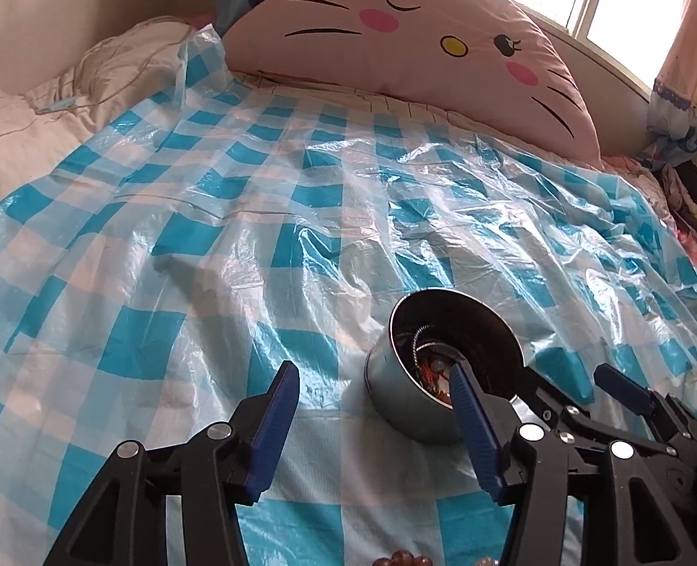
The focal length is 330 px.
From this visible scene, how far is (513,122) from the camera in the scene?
700 mm

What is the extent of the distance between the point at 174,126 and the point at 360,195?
31.9cm

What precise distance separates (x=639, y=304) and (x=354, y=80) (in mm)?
770

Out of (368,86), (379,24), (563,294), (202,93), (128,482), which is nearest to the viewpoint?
(128,482)

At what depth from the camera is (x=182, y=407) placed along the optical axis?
0.520 ft

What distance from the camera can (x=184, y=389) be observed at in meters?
0.167

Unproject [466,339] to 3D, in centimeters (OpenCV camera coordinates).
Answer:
(8.7, 4.2, 23.0)

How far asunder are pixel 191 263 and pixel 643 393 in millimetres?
339

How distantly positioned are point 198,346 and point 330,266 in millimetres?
124

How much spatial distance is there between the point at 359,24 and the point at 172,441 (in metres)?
0.854

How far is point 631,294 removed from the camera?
0.326m

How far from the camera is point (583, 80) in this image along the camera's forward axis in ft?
2.606

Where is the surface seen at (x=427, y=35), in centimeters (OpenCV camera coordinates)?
(18.1, -61.0, 62.1)

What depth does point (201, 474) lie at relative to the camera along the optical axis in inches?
2.46

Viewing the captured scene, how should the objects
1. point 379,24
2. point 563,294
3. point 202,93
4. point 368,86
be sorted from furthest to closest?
point 368,86 > point 379,24 > point 202,93 > point 563,294

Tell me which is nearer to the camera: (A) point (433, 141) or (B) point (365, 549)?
(B) point (365, 549)

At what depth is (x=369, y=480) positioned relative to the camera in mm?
157

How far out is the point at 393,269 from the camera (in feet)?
0.940

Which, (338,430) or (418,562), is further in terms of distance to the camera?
(338,430)

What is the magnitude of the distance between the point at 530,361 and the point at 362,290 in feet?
0.497

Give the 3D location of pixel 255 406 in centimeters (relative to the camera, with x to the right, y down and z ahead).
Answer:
(-3.0, 3.9, 9.6)

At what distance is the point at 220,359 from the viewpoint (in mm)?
190

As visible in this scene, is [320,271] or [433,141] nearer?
[320,271]
